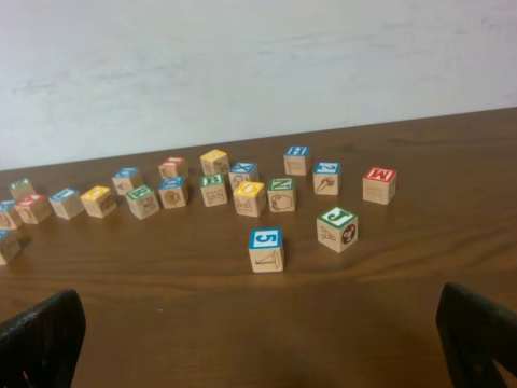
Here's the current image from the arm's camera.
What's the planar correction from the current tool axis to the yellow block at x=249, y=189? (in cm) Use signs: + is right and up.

[-0.8, -9.7]

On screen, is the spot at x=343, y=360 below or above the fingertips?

below

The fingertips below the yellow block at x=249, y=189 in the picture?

yes

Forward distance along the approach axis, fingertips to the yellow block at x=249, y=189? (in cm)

30.6

